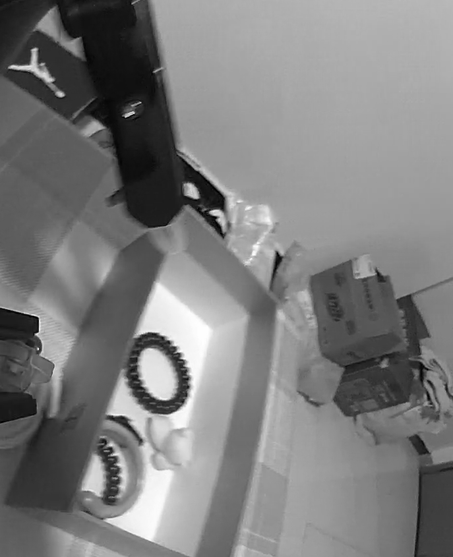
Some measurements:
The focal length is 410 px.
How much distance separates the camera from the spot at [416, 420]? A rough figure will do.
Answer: 54 inches
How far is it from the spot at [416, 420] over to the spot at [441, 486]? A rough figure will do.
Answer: 43 inches
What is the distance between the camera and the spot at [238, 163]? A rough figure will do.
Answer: 44 inches
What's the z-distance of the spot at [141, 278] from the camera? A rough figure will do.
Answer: 8 inches
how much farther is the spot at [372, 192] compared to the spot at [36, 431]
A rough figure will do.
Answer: 37 inches
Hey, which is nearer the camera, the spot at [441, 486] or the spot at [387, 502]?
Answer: the spot at [387, 502]
